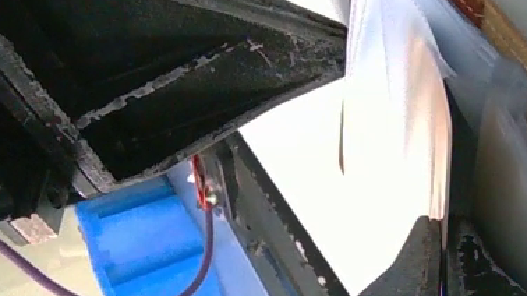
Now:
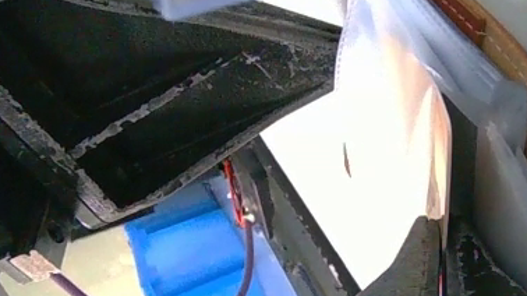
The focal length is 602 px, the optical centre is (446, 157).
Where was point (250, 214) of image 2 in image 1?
[213, 195]
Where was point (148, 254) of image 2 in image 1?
[100, 238]
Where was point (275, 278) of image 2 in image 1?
[235, 262]
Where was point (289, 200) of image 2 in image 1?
[256, 179]
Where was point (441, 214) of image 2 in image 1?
moved
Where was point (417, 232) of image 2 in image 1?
on the gripper
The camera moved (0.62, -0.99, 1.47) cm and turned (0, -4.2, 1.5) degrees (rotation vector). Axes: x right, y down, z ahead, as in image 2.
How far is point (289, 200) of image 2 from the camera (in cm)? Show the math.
Match in image 1: (256, 179)
Lens distortion: small
With the camera's turn undone = (256, 179) rotated by (0, 4.2, -1.5) degrees = (304, 183)
Parallax in y = 183 - 200 = -17 px
Pixels from centre = 183 - 157 = 26 px
Depth = (focal length * move down - pixels from centre * move ahead) / parallax = (602 * (-0.99) - 26 * 1.47) / (-17) = (-595.98 - 38.22) / (-17) = -634.2 / (-17) = 37.3 cm
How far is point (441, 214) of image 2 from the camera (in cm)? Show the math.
Match in image 1: it moved, so can't triangulate
Depth by eye: about 13.8 cm
